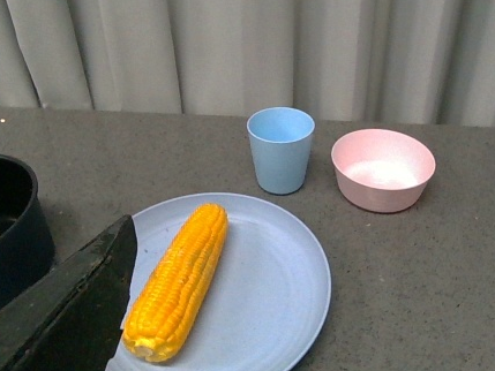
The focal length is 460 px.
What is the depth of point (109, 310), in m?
0.086
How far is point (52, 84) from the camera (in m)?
0.706
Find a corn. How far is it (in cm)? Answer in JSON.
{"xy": [160, 319], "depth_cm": 34.3}
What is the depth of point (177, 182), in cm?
56.8
